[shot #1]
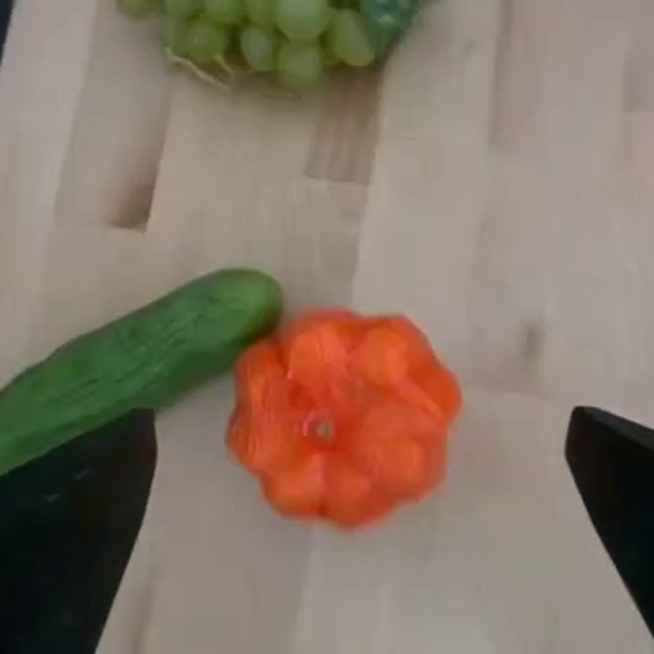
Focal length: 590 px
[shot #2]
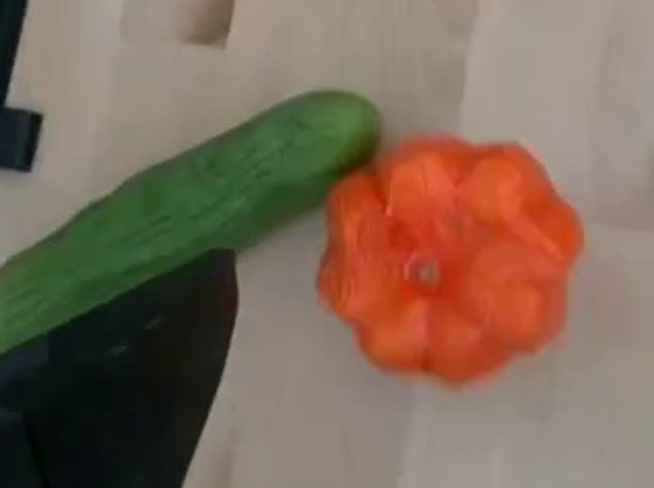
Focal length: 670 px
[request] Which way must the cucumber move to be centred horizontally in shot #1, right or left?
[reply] right
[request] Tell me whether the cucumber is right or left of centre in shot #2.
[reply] left
